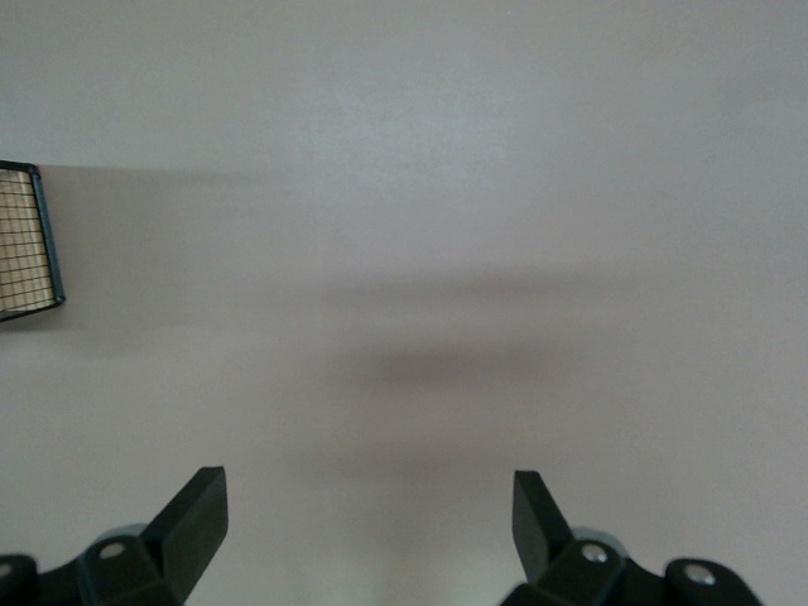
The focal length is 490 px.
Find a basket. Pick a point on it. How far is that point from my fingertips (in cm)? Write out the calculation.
Where the fingertips would meet: pixel (375, 482), depth ≈ 16.4 cm
Basket: pixel (28, 239), depth ≈ 52.8 cm
Ahead = object depth − fingertip depth = 52.8 − 16.4 = 36.4 cm
Right of the fingertips ≈ -40.3 cm
Down from the fingertips ≈ -13.1 cm
Straight-line distance = √(ahead² + right² + down²) = √(36.4² + (-40.3)² + (-13.1)²) = 55.9 cm
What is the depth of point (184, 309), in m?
0.556
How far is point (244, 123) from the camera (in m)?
0.511
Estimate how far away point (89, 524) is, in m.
0.619
